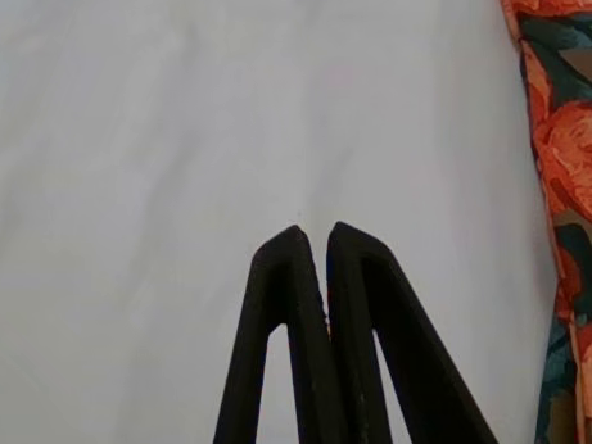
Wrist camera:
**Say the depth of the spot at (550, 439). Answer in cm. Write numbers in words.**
twenty-eight centimetres

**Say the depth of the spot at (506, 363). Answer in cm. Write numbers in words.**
thirty centimetres

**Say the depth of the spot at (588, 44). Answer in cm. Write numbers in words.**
thirty-seven centimetres

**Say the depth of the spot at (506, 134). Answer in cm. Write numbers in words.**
thirty-six centimetres

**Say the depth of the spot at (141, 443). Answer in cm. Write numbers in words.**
thirty centimetres

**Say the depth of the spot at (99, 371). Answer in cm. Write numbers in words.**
thirty-one centimetres

